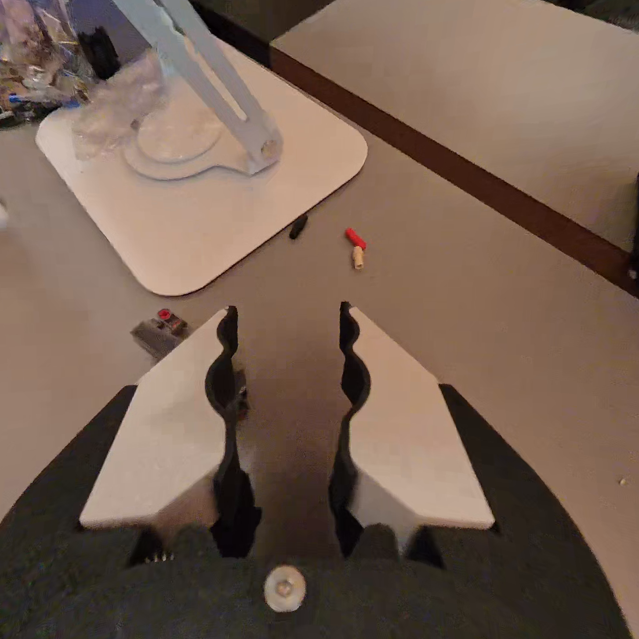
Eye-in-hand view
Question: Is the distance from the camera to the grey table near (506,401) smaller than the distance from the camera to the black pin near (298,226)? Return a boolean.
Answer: True

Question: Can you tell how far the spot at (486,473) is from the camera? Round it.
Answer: ~7 centimeters

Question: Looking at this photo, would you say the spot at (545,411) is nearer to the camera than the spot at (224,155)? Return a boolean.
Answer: True

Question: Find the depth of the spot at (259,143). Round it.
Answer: ~21 centimeters

